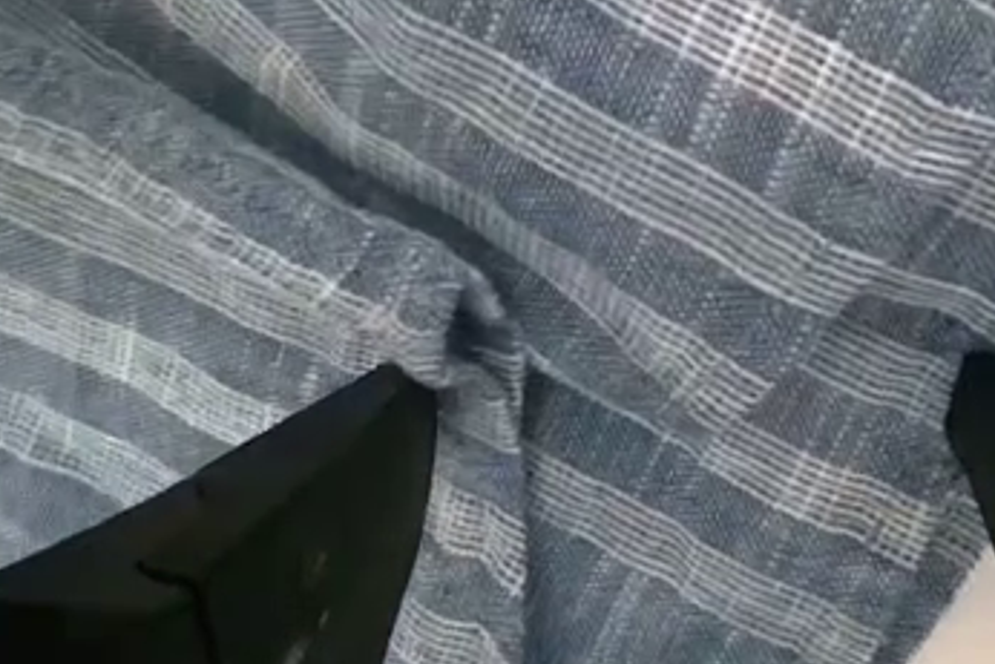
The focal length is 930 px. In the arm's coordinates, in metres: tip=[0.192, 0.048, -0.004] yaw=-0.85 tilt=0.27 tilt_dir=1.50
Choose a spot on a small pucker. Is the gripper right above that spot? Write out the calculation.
Small pucker: at (470, 340)
Going straight down, the gripper lands at: (701, 401)
Offset right in the picture ~ -0.027 m
Offset up in the picture ~ 0.007 m
Picture right, in the arm's axes = (cos(yaw), sin(yaw)) = (cos(-0.85), sin(-0.85)) = (0.660, -0.751)
Picture up, in the arm's axes = (-sin(yaw), cos(yaw)) = (0.751, 0.660)
Move = offset right * picture right + offset up * picture up = -0.027 * (0.660, -0.751) + 0.007 * (0.751, 0.660) = (-0.013, 0.025) m
Goal = tip + move = (0.192, 0.048) + (-0.013, 0.025) = (0.179, 0.073) m
Length of the move = sqrt((-0.013)**2 + 0.025**2) = 0.028 m
Lined up (within 0.02 m)? 0.028 >= 0.02, so no
